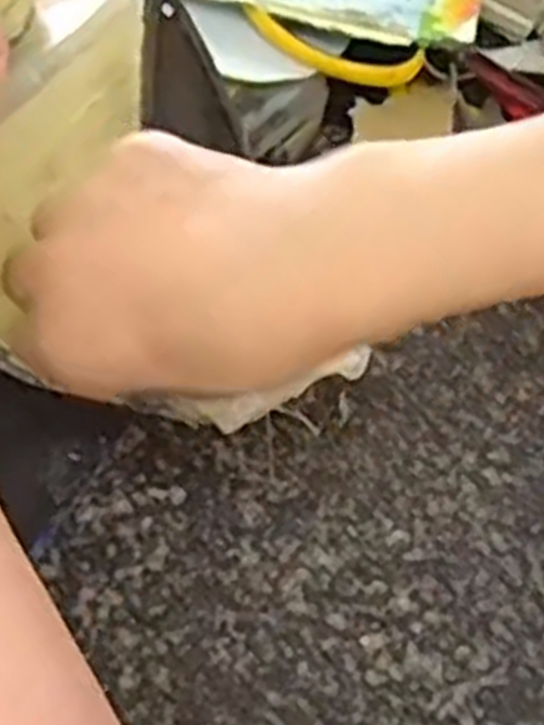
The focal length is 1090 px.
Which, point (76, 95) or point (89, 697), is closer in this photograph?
point (89, 697)

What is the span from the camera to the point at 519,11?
54.1 centimetres

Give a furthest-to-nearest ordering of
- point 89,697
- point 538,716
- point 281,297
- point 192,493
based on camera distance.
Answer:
point 192,493 > point 538,716 > point 281,297 > point 89,697

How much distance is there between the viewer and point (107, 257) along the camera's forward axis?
1.003ft

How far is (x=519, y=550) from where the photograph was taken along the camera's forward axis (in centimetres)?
38.7

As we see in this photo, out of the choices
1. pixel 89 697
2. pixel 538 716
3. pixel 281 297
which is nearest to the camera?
pixel 89 697

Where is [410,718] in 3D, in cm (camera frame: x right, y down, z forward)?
(4.4, 11.2, 35.5)

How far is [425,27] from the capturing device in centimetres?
49.9

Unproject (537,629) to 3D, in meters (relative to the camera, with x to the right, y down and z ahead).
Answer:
(0.090, 0.090, 0.370)

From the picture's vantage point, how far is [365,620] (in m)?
0.373

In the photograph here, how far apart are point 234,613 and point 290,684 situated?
3.0cm

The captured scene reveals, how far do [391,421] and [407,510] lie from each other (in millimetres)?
38

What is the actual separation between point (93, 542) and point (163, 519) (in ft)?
0.081

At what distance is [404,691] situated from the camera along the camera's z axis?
0.360 metres

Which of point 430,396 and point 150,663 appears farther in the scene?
point 430,396

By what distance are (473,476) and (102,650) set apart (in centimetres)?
14.3

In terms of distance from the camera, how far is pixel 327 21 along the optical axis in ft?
1.637

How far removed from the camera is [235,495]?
1.320ft

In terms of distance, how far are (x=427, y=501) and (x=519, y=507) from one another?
0.110 feet

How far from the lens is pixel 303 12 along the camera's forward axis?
49.7 centimetres

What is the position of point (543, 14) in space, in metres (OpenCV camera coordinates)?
(0.140, -0.180, 0.539)

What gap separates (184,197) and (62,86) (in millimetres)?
107

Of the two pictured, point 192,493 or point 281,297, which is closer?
point 281,297
